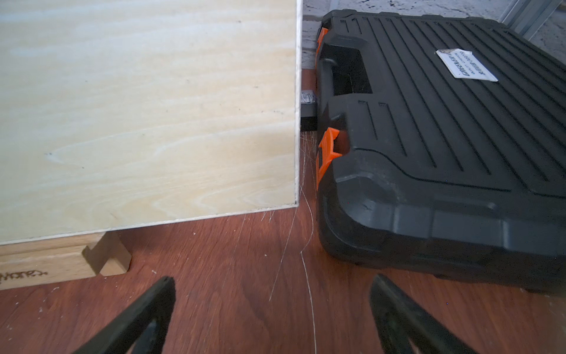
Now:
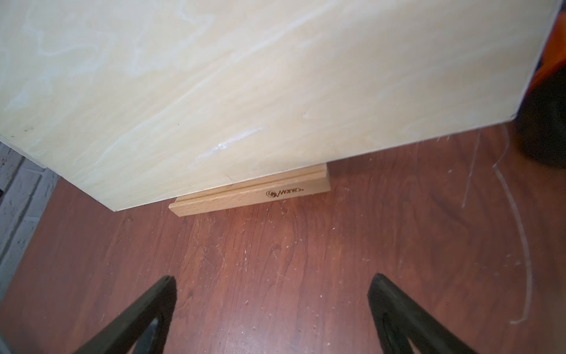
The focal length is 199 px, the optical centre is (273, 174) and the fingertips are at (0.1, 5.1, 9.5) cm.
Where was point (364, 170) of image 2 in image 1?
[183, 246]
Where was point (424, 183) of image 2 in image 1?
[239, 268]
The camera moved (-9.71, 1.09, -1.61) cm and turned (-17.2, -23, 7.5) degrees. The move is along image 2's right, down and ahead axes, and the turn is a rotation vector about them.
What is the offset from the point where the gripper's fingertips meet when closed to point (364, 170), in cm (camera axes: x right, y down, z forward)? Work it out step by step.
In image 1: (183, 246)
Lens distortion: small
With the camera's turn undone = (183, 246) rotated by (17.2, 23, -7.5) degrees = (276, 184)
Disparity in x = 276 - 364 = -88 px
Pixels from centre = 276 - 273 = 3 px
Depth = (focal length * move right - pixels from centre * move ahead) / disparity = (199 * (-9.71) - 3 * (-1.61)) / (-88) = (-1932.29 - (-4.83)) / (-88) = -1927.46 / (-88) = 21.9 cm
Right of the camera = (x - centre x) * depth / focal length = (364 - 273) * 21.9 / 199 = 10.0 cm
Down from the camera = (y - centre y) * depth / focal length = (170 - 174) * 21.9 / 199 = -0.4 cm
Offset = (right, down, depth) - fingertips = (10.0, -0.4, 21.9) - (0.1, 5.1, 9.5) = (9.9, -5.5, 12.4) cm
Is that point where the fingertips would close? no
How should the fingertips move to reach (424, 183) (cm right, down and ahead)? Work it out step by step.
In image 1: (239, 268)
Lens distortion: small
With the camera's turn undone = (239, 268) rotated by (17.2, 23, -7.5) degrees = (328, 201)
Disparity in x = 328 - 424 = -96 px
Pixels from centre = 328 - 273 = 55 px
Depth = (focal length * move right - pixels from centre * move ahead) / disparity = (199 * (-9.71) - 55 * (-1.61)) / (-96) = (-1932.29 - (-88.55)) / (-96) = -1843.74 / (-96) = 19.2 cm
Right of the camera = (x - centre x) * depth / focal length = (424 - 273) * 19.2 / 199 = 14.6 cm
Down from the camera = (y - centre y) * depth / focal length = (183 - 174) * 19.2 / 199 = 0.9 cm
Offset = (right, down, depth) - fingertips = (14.6, 0.9, 19.2) - (0.1, 5.1, 9.5) = (14.5, -4.2, 9.7) cm
Is that point where the fingertips would close? no
